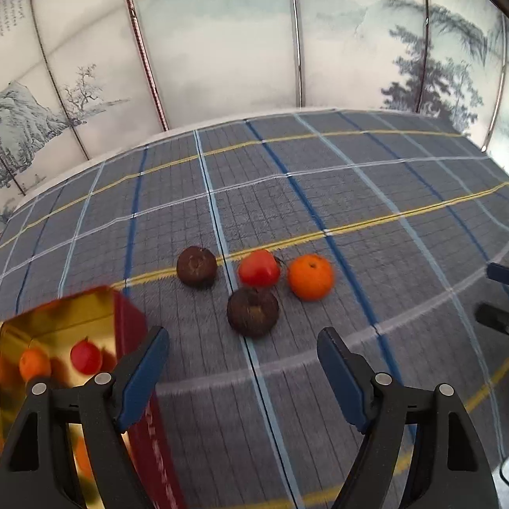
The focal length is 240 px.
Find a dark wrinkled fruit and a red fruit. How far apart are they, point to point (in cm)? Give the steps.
Dark wrinkled fruit: at (253, 308), depth ≈ 16.9 cm
Red fruit: at (85, 356), depth ≈ 15.6 cm
Difference in the image plane ≈ 14.3 cm
Depth difference = 16.9 - 15.6 = 1.3 cm
Straight-line distance = √(difference in the image plane² + depth difference²) = √(14.3² + 1.3²) = 14.4 cm
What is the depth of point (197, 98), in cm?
65.5
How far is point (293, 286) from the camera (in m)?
0.182
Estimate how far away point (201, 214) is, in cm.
26.8
